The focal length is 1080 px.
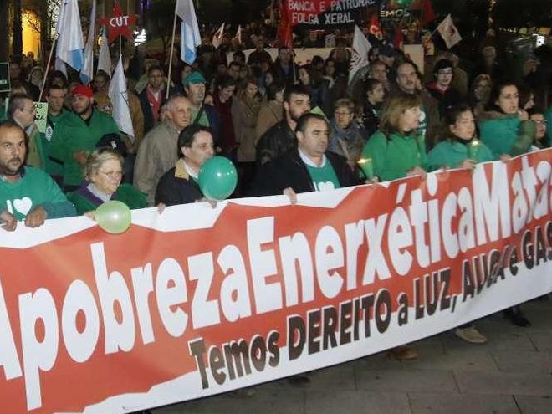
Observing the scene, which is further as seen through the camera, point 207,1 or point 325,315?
point 207,1

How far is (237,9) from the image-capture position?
3829cm

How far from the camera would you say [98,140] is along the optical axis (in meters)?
9.52

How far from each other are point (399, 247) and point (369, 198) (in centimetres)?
39

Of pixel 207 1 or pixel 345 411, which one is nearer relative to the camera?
pixel 345 411

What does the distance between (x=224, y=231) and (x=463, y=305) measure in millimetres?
2091

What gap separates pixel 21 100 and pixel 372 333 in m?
3.62

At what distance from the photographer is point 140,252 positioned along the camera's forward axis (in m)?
5.48

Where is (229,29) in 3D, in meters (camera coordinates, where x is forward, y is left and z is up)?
(36.34, 1.56, 5.97)

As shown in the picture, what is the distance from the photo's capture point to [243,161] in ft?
42.5

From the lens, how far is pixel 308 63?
715 inches

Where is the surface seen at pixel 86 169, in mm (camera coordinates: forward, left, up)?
(5996, 1056, 210)

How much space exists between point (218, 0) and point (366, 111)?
1101 inches

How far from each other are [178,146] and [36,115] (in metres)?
3.62

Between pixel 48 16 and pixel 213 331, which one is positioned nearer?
pixel 213 331

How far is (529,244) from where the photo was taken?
776 cm

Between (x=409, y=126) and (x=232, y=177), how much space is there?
2074 mm

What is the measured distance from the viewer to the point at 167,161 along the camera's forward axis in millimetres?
8079

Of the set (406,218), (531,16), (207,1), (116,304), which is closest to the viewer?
(116,304)

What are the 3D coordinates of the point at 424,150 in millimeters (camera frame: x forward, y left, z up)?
(7766, -1061, 407)

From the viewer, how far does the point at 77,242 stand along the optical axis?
5260 mm

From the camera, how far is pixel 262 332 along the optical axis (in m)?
5.99

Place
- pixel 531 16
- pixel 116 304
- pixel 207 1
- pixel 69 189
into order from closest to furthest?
pixel 116 304
pixel 69 189
pixel 531 16
pixel 207 1
